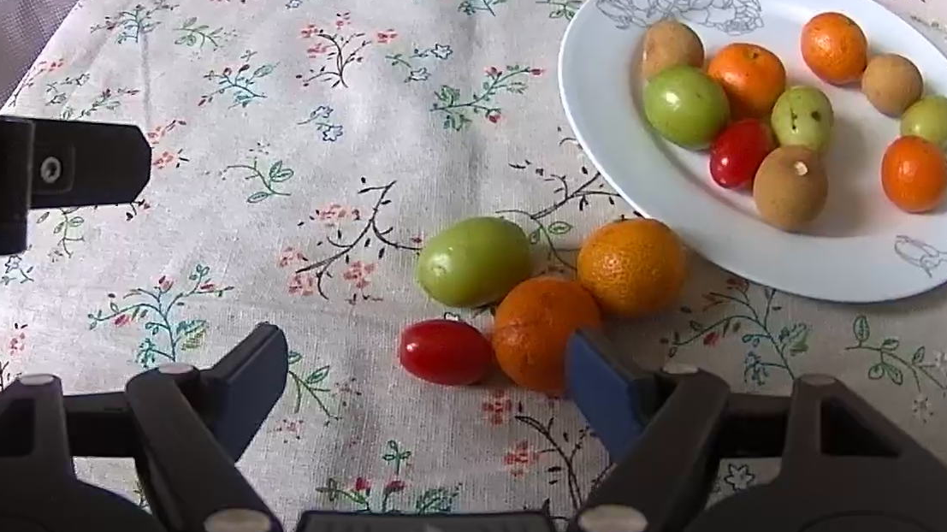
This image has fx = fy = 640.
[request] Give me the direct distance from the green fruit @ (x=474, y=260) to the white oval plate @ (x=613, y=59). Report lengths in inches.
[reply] 4.7 in
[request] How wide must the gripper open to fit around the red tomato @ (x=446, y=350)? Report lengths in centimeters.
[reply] 1.9 cm
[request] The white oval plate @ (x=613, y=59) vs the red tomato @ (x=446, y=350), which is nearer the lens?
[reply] The red tomato
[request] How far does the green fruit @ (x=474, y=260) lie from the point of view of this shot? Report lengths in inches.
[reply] 7.5 in
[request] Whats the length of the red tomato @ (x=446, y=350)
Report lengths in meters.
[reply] 0.028 m
